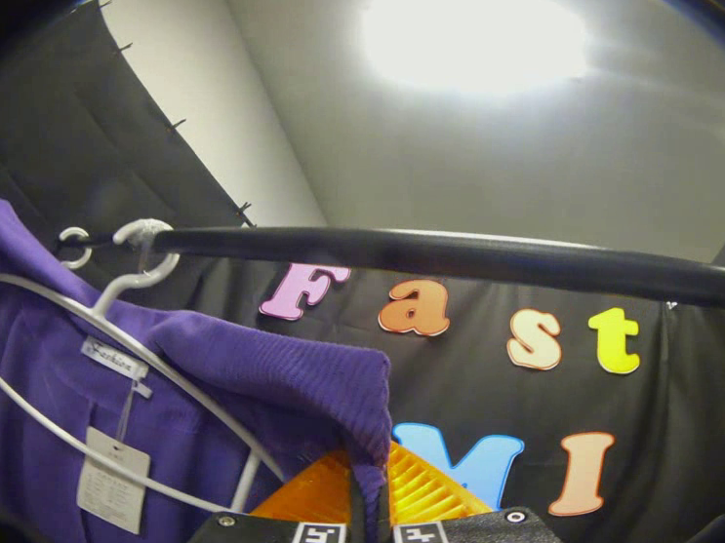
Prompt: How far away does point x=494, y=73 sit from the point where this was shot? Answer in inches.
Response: 50.2 in or so.

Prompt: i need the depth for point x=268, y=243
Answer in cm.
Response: 13.9 cm, roughly.

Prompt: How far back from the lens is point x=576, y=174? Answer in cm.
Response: 162.8 cm, roughly.

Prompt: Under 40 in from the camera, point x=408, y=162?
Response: No.

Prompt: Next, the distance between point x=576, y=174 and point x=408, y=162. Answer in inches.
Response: I'd say 46.6 in.

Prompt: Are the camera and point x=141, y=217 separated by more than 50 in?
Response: No.

